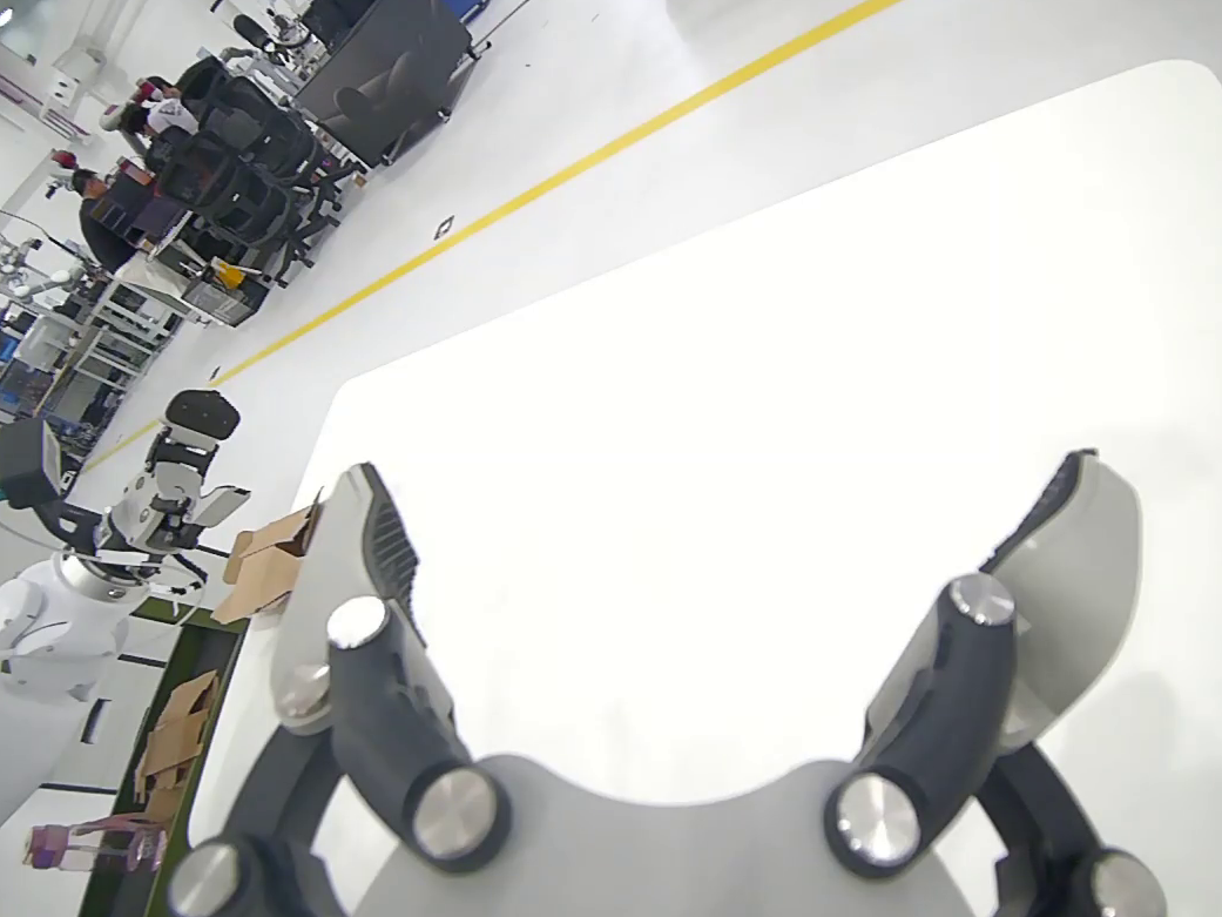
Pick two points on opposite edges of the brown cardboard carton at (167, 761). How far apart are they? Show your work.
Physical size: about 23.4 cm
Endpoints: (146, 813), (202, 676)
Apparent size = sqrt((202 - 146)^2 + (813 - 676)^2) = 148 px
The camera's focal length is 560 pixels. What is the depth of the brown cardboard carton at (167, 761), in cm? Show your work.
Distance from the camera = focal length * physical size / apparent size = 560 * 23.4 / 148 = 88.5 cm
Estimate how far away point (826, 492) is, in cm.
35.0
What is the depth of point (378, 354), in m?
2.398
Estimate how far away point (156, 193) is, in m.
2.881
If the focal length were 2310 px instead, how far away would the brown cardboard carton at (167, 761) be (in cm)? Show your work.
Distance from the camera = focal length * physical size / apparent size = 2310 * 23.4 / 148 = 365.2 cm
